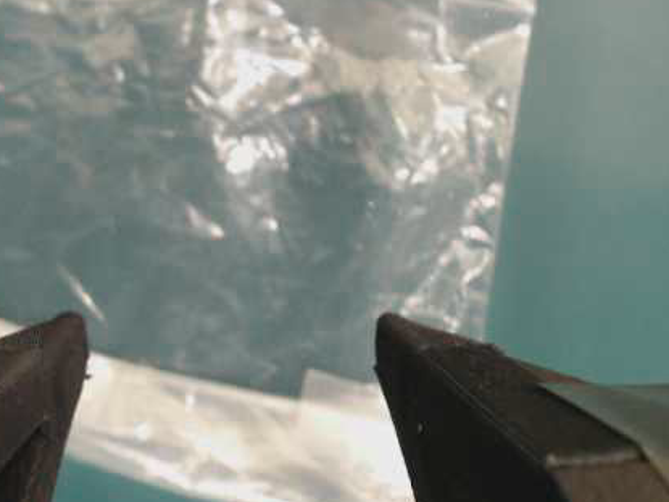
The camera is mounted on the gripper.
<question>What's the z-distance of the bag seen at (192, 149) from the camera? Give it in inches. Just the number.</question>
<answer>11.9</answer>
<question>I'd like the distance from the camera to the spot at pixel (95, 47). Give it in inches. Just the number.</question>
<answer>12.1</answer>
<question>20 inches: is the spot at pixel (366, 336) farther than that from the camera?</question>
<answer>no</answer>
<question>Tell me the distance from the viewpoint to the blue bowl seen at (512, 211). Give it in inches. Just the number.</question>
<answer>blue bowl not found</answer>
